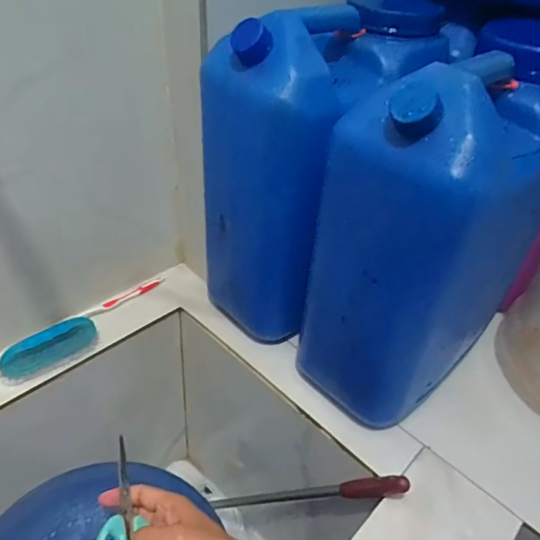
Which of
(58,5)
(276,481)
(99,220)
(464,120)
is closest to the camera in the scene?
(464,120)

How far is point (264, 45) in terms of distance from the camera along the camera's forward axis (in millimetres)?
476

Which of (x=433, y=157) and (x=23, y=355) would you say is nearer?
(x=433, y=157)

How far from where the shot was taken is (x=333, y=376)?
1.883 ft

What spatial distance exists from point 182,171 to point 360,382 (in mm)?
403

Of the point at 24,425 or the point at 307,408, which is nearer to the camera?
the point at 307,408

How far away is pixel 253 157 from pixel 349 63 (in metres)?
0.172

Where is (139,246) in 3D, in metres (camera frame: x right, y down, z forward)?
(-0.195, -0.035, 0.714)

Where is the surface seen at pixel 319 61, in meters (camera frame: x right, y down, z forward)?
(0.051, -0.211, 0.478)

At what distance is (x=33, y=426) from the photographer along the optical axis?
947 mm

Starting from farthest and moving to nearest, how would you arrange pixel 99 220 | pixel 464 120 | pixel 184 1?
pixel 99 220, pixel 184 1, pixel 464 120

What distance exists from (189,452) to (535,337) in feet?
2.208

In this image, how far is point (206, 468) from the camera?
3.085 feet

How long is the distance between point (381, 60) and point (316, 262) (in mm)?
249

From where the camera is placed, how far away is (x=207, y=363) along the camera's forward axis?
97.0 cm

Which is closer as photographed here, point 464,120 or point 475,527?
point 464,120

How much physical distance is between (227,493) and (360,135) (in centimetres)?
78.0

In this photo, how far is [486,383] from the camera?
0.673 meters

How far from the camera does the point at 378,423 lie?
1.861 feet

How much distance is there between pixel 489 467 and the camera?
0.645m

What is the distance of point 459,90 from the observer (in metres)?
0.371

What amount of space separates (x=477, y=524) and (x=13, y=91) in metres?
0.706

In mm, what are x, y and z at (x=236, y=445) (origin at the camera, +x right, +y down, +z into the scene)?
(-68, 356, 946)
